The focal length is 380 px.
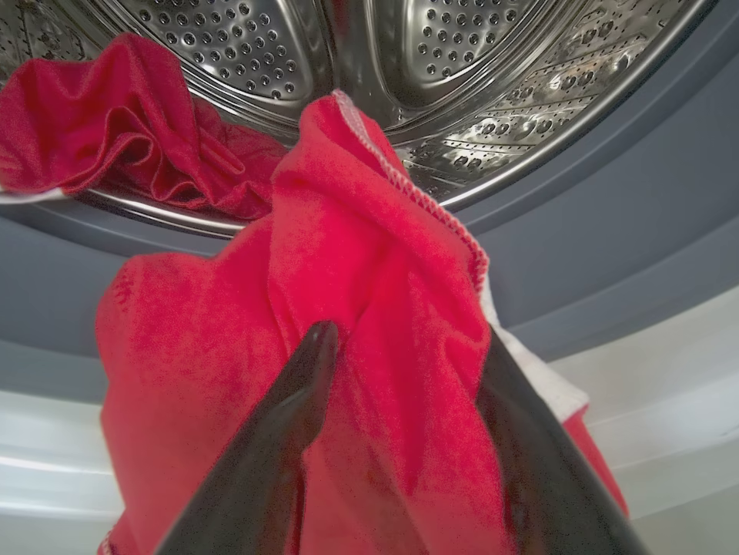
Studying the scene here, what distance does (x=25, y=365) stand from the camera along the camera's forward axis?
118 millimetres

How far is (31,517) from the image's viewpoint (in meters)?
0.154

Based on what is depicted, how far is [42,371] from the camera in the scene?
12.0 centimetres

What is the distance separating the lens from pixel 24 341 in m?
0.120

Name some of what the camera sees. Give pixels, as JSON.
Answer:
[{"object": "hanging fabric", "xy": [369, 307]}]
